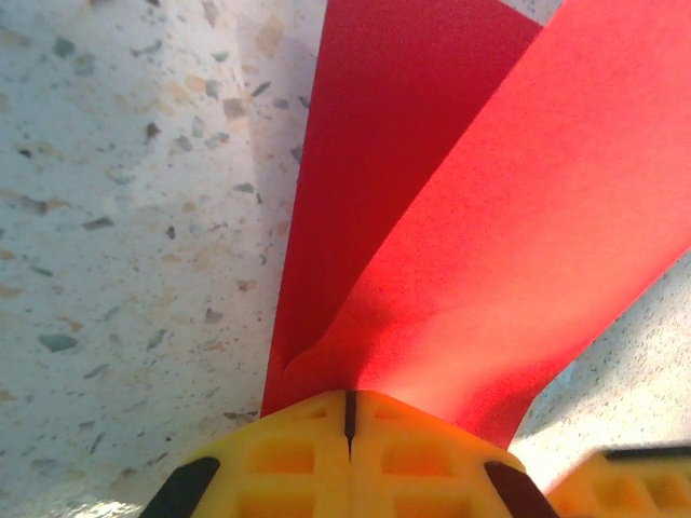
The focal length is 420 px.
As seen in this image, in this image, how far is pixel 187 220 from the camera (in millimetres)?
62

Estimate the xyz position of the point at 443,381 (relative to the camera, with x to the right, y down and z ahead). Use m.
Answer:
(0.025, 0.032, 0.109)

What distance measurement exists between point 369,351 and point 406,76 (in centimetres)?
5.5

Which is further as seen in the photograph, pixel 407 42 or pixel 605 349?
pixel 605 349

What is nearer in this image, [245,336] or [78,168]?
[78,168]

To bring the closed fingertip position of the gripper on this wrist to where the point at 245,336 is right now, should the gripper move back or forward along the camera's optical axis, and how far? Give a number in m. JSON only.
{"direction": "back", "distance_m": 0.019}

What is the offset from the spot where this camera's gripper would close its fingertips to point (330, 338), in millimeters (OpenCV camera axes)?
(-4, -18, -10)

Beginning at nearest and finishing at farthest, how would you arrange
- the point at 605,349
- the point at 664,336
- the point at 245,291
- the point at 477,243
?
the point at 245,291 < the point at 477,243 < the point at 605,349 < the point at 664,336

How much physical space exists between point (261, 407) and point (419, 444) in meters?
0.031

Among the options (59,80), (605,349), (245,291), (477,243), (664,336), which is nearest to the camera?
(59,80)

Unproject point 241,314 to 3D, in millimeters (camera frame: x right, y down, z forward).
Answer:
(-18, 10, 72)

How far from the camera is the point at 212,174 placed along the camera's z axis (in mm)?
61

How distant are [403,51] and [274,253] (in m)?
0.041

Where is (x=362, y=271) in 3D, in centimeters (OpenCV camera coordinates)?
(0.3, 0.3, 8.1)

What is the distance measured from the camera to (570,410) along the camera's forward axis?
0.173m

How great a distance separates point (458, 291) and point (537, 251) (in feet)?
0.103

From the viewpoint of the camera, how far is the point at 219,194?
2.48 inches

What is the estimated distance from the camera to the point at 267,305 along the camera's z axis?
74 mm

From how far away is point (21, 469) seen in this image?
2.36 inches

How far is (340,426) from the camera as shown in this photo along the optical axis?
72 millimetres

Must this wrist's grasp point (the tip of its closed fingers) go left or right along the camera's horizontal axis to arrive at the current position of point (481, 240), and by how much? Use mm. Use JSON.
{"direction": "right", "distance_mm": 31}

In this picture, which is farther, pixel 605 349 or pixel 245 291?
pixel 605 349

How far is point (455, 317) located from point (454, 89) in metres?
0.052

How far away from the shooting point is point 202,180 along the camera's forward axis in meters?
0.061

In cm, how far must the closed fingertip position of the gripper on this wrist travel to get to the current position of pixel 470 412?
4.8

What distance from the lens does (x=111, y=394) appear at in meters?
0.064

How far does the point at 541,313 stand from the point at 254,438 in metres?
0.098
